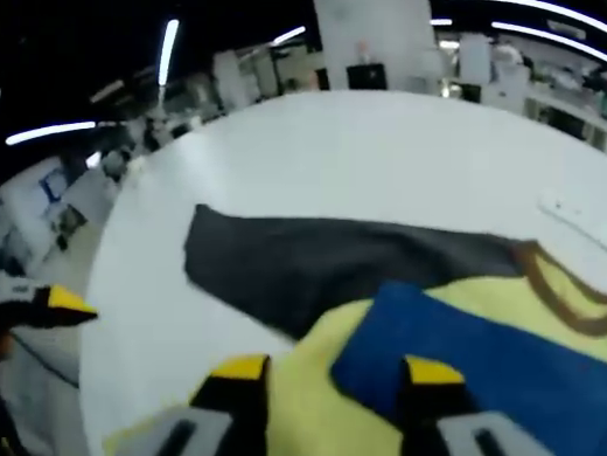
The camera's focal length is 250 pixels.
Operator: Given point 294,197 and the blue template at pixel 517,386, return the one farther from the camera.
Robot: Probably point 294,197.
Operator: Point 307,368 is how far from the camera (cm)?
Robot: Roughly 13.3 cm from the viewpoint.
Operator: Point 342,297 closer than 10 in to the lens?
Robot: Yes.
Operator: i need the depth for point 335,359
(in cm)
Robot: Roughly 13.4 cm from the viewpoint.
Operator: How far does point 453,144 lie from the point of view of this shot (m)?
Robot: Close to 0.377 m.
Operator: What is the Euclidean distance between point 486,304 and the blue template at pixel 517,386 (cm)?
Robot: Around 6.7 cm.
